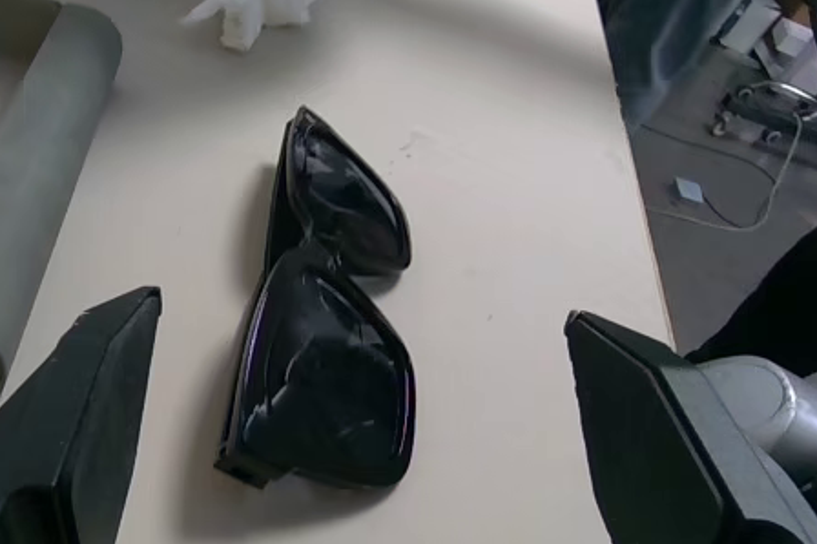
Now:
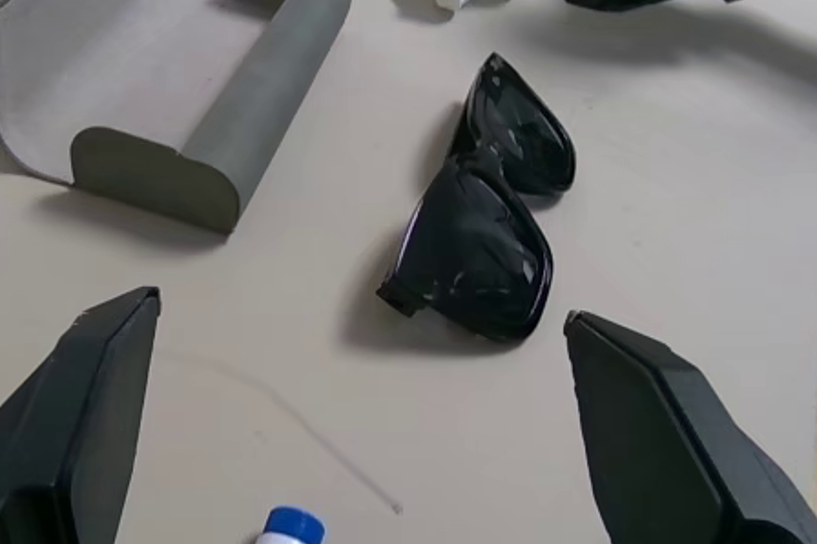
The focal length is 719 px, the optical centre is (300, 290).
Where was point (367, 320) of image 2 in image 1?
[203, 501]
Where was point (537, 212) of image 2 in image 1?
[379, 300]
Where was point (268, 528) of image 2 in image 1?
out of view
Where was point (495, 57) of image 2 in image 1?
[304, 112]
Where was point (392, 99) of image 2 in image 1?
[188, 168]
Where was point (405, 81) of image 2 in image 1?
[200, 143]
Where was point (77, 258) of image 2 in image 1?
out of view
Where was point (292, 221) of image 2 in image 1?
hidden
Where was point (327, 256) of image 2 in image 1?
hidden
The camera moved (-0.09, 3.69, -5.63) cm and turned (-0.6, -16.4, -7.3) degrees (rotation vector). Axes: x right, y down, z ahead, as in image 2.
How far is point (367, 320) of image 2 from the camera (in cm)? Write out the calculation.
In image 1: (203, 501)
Lens distortion: small
With the camera's turn undone = (203, 501) rotated by (0.6, 16.4, 7.3) degrees = (384, 491)
Shift in y = 491 - 320 = 171 px
Pixels from centre = 491 - 290 = 201 px
Depth = (focal length * move down - pixels from centre * move ahead) / shift = (719 * 3.69 - 201 * (-5.63)) / 171 = (2653.11 - (-1131.63)) / 171 = 3784.74 / 171 = 22.1 cm
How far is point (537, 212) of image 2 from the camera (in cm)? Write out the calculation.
In image 1: (379, 300)
Lens distortion: small
With the camera's turn undone = (379, 300) rotated by (0.6, 16.4, 7.3) degrees = (598, 317)
Shift in y = 317 - 212 = 105 px
Pixels from centre = 317 - 290 = 27 px
Depth = (focal length * move down - pixels from centre * move ahead) / shift = (719 * 3.69 - 27 * (-5.63)) / 105 = (2653.11 - (-152.01)) / 105 = 2805.12 / 105 = 26.7 cm
